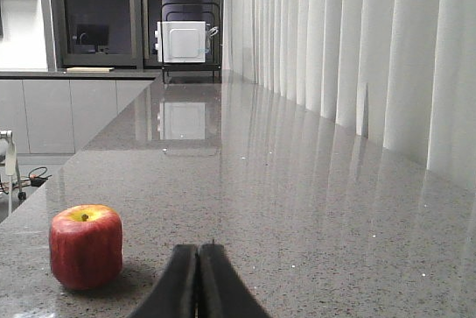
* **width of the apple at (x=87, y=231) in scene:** 60 mm.
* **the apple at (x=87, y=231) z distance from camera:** 372 mm.
